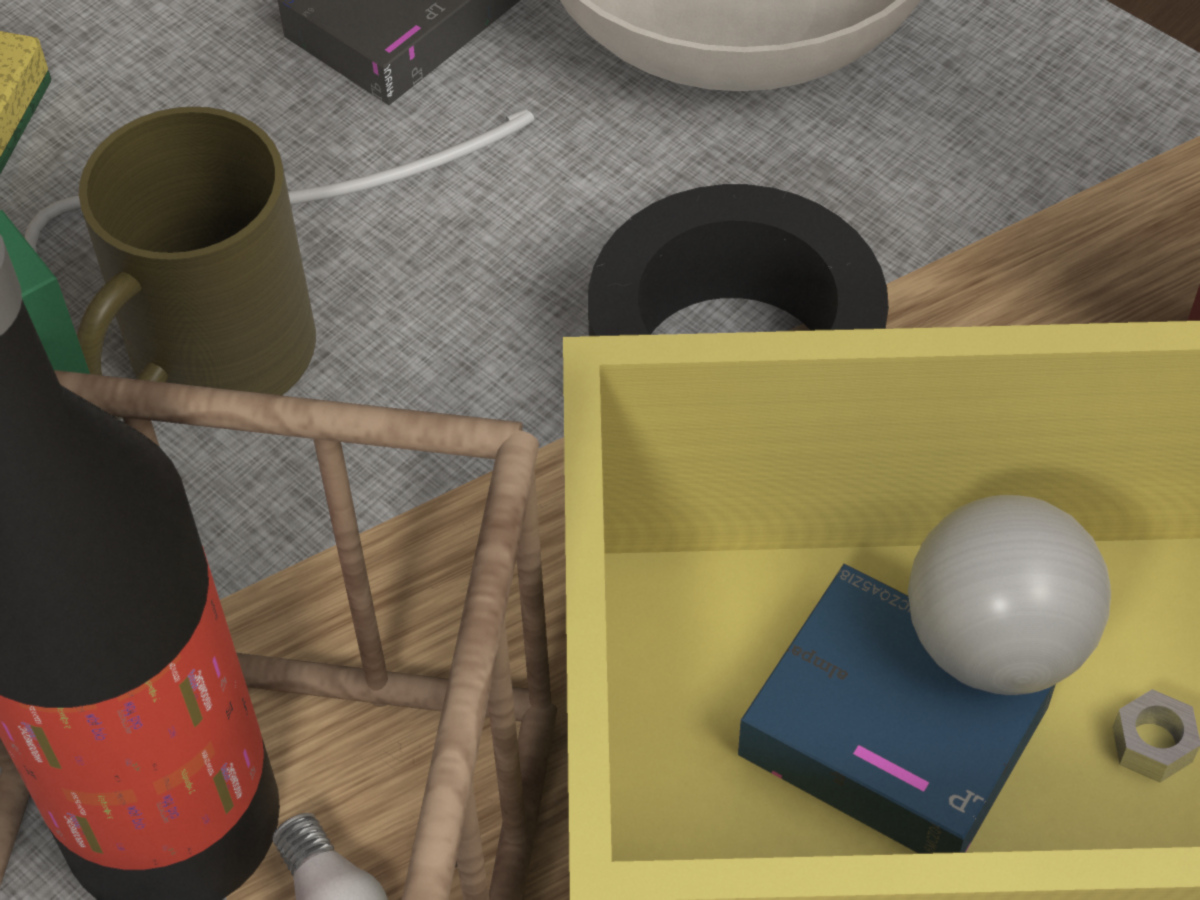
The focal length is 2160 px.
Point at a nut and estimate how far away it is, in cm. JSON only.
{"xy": [1161, 716], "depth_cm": 75.8}
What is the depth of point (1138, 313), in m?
0.873
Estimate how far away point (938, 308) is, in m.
0.876
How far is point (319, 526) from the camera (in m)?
0.821
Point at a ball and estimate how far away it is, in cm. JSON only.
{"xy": [1009, 594], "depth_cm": 69.1}
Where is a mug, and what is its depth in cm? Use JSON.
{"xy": [208, 293], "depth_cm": 78.9}
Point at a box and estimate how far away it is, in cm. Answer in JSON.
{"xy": [885, 722], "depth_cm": 73.4}
